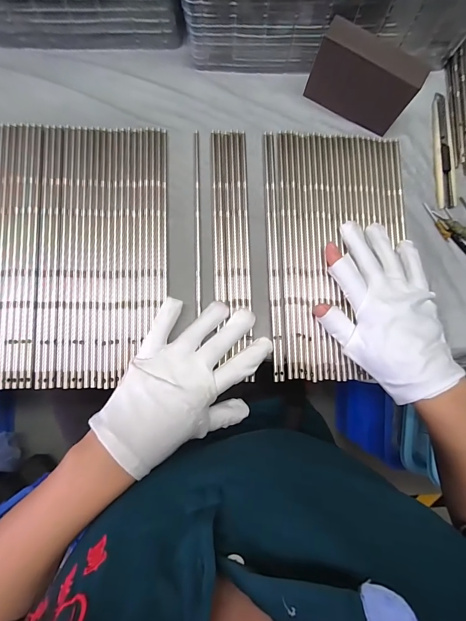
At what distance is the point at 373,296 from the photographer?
30.1cm

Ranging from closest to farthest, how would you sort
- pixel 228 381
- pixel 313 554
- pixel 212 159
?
pixel 313 554 → pixel 228 381 → pixel 212 159

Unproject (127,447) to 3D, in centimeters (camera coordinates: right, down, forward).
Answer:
(-8.0, 10.3, 24.6)

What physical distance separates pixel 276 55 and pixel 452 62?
0.19 m

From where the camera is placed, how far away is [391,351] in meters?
0.29

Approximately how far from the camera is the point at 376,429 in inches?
31.89

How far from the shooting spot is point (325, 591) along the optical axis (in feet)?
0.49

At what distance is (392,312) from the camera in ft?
0.96

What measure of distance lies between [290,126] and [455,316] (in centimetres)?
26.0

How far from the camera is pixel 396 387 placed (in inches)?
11.48

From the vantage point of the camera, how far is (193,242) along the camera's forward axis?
1.075ft

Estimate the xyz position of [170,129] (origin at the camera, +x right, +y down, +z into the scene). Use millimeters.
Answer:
(-64, -187, 337)

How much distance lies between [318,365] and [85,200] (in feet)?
0.92

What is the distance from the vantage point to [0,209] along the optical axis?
0.31 m

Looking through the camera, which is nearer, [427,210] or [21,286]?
[21,286]

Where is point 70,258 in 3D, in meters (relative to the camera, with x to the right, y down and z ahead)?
(-0.157, -0.050, 0.316)

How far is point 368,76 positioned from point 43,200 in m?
0.33

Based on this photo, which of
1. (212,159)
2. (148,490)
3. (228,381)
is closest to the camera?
(148,490)

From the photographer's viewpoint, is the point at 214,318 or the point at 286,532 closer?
the point at 286,532

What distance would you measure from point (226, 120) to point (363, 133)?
0.15 m

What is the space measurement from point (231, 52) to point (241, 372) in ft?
1.03

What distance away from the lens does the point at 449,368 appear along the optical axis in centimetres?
28.2

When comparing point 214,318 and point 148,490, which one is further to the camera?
point 214,318
